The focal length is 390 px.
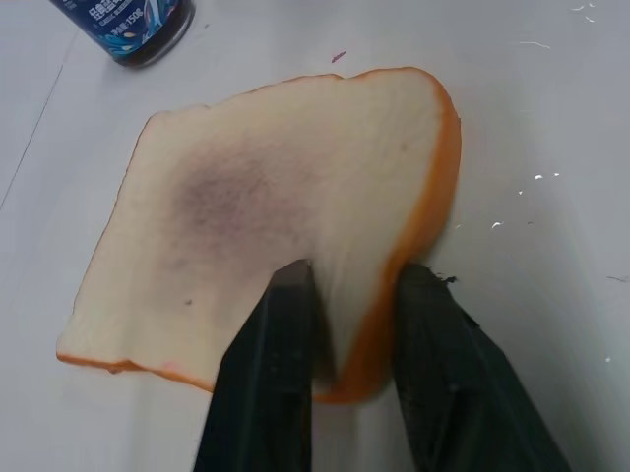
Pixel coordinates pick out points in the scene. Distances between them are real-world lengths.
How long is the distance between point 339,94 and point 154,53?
0.476 ft

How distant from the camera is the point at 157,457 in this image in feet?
0.36

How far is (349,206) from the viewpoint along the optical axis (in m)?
0.10

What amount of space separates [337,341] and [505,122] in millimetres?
72

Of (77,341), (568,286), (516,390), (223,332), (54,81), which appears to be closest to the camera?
(516,390)

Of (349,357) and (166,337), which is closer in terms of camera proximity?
(349,357)

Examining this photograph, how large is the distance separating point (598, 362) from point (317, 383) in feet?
0.18

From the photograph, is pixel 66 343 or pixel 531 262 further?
pixel 66 343

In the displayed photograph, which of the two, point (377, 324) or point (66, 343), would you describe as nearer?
point (377, 324)

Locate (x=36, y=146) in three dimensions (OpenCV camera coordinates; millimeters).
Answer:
(-174, -58, 242)

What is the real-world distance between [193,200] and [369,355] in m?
0.08

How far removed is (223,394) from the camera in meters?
0.06

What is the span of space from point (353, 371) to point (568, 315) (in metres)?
0.05

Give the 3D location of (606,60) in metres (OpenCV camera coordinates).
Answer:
(0.075, -0.046, 0.098)

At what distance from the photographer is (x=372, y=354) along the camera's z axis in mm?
85

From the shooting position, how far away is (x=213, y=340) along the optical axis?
10.5 centimetres

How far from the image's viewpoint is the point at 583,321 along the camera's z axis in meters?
0.08

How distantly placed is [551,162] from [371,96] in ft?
0.16

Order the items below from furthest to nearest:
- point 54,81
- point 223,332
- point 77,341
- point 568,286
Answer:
point 54,81 → point 77,341 → point 223,332 → point 568,286

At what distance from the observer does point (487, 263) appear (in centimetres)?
9.0

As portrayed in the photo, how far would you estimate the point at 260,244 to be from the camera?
0.355ft

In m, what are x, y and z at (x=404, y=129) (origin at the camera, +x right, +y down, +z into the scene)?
(0.023, -0.028, 0.100)

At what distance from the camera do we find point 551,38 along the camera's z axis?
4.22 inches
